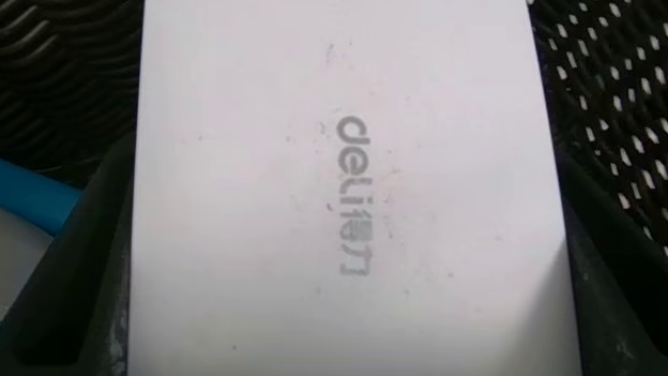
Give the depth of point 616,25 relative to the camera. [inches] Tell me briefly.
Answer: Point 616,25 is at a depth of 7.5 inches.
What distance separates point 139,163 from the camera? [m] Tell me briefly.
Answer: The range from the camera to point 139,163 is 0.100 meters.
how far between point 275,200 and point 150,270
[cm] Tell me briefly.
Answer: Measured in 3D, the distance from point 275,200 to point 150,270 is 2.0 centimeters.
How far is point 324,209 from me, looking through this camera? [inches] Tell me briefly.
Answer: In this image, the depth of point 324,209 is roughly 3.9 inches.
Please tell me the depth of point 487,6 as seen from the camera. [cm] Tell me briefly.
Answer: The z-distance from the camera to point 487,6 is 11.7 centimeters.
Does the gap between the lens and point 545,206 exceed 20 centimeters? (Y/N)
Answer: N
